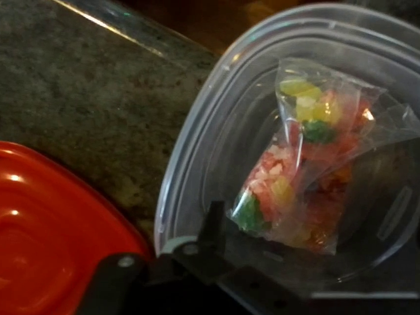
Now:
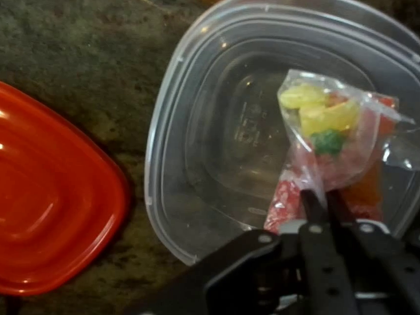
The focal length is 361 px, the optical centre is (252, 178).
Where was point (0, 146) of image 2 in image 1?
[15, 212]
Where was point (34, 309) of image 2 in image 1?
out of view
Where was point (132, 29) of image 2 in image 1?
[164, 93]
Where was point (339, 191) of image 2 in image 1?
moved
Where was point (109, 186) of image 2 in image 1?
hidden
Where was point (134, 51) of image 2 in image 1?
[164, 115]
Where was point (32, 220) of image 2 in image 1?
[42, 291]
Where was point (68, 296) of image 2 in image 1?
out of view
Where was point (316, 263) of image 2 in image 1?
on the gripper
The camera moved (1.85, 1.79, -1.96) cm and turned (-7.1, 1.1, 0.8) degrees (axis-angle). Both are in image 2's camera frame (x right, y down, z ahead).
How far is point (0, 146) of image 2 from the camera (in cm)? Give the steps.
Match in image 1: (15, 212)
Lens distortion: small
With the camera's turn undone = (15, 212) rotated by (7.1, -1.1, -0.8) degrees = (6, 171)
Parallax in y = 171 - 146 = 25 px
Pixels from centre = 171 - 178 = -7 px
Depth = (focal length * move down - pixels from centre * move ahead) / parallax = (361 * 1.79 - (-7) * (-1.96)) / 25 = (646.19 - 13.72) / 25 = 632.47 / 25 = 25.3 cm
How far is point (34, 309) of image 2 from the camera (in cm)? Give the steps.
Match in image 1: out of view, so can't triangulate
Estimated depth ~ 32.9 cm
